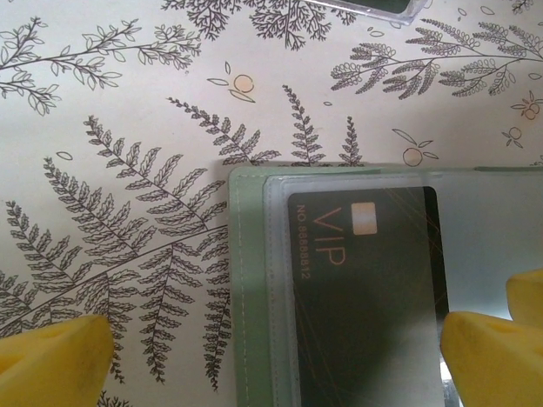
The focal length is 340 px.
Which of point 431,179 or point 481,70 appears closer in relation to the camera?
point 431,179

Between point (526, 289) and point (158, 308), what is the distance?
0.11m

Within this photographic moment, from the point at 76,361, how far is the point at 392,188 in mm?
108

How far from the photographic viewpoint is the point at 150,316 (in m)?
0.11

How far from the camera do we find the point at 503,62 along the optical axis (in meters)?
0.15

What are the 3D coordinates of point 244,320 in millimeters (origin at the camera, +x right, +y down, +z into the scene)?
(-9, 39, 112)

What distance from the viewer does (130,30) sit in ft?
0.41

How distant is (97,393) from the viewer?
3.41 inches

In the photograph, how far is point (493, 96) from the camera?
0.15 m

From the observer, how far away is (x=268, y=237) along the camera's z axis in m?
0.12

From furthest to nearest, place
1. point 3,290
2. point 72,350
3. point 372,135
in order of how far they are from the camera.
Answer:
1. point 372,135
2. point 3,290
3. point 72,350

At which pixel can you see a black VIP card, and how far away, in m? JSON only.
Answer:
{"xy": [365, 283], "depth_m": 0.115}

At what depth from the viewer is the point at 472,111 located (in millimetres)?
145

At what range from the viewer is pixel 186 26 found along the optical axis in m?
0.13

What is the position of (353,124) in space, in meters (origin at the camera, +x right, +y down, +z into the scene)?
(0.033, -0.031, 0.135)

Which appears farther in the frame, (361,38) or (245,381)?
(361,38)

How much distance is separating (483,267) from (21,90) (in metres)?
0.17

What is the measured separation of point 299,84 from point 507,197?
92 millimetres
